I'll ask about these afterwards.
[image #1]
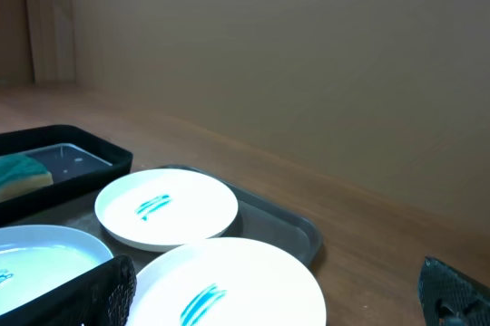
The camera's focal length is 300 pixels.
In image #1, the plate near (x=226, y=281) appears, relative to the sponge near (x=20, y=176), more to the right.
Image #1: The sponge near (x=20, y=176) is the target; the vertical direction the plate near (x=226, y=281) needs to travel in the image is up.
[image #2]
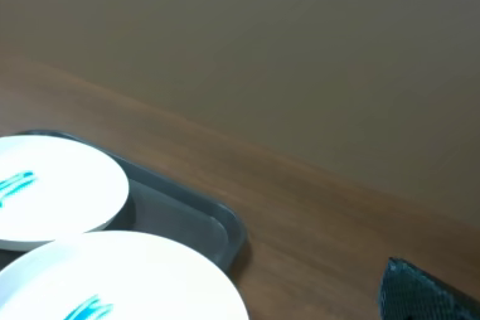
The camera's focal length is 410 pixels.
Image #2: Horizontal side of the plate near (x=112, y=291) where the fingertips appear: right
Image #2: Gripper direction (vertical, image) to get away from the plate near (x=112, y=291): up.
